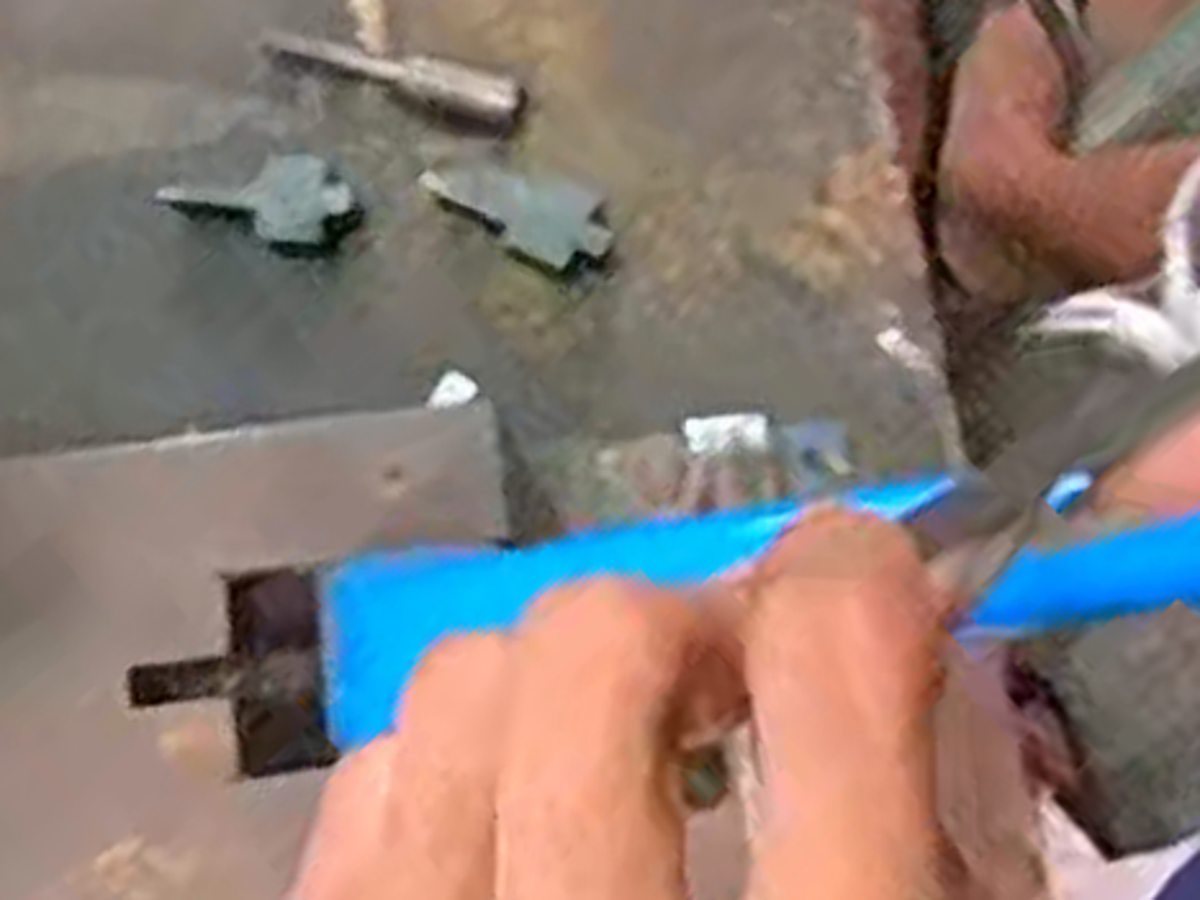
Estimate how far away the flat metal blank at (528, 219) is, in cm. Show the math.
Opposite edges: (422, 173), (613, 249)
Real size ≈ 6.0 cm
Size in pixels = √((613 - 422)² + (249 - 173)²) = 206 px
Focal length ≈ 1990 px
Distance from the camera = focal length · real size / size in pixels = 1990 · 6.0 / 206 = 58.0 cm
